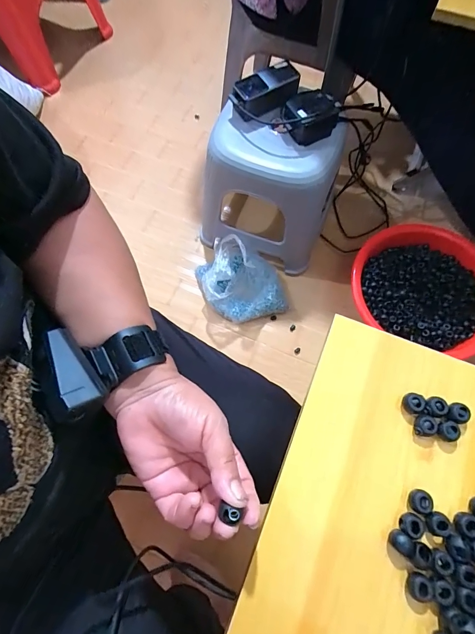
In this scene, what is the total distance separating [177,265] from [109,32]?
2.868ft

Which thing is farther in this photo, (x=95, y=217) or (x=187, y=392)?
(x=95, y=217)

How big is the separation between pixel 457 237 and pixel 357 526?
2.457 ft

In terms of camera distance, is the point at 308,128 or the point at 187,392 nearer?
the point at 187,392

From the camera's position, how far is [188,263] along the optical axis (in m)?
0.877

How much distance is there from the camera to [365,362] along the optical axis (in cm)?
30.5

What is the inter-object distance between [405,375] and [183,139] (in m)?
1.083

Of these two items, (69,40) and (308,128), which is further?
(69,40)

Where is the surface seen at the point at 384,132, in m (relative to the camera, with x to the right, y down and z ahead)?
(0.380, -0.477, 0.867)

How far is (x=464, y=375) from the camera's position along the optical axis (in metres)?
0.295

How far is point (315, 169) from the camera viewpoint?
0.633m

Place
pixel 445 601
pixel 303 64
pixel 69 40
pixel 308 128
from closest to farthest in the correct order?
pixel 445 601 → pixel 308 128 → pixel 303 64 → pixel 69 40

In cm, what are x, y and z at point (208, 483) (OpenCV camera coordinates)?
(-2.3, 12.9, 26.0)

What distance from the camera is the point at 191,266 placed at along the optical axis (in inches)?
34.30

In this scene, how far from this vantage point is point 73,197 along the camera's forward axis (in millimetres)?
268

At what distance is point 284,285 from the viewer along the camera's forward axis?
857mm

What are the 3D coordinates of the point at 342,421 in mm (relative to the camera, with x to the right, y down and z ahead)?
(93, 91, 294)

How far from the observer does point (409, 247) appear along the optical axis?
788 mm

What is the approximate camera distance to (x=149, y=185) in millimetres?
1001

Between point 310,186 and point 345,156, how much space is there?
0.325 m

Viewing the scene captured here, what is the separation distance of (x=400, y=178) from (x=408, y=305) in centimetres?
43.2

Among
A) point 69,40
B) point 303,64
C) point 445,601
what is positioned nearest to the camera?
point 445,601

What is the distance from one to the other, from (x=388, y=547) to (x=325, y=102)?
71.2 cm
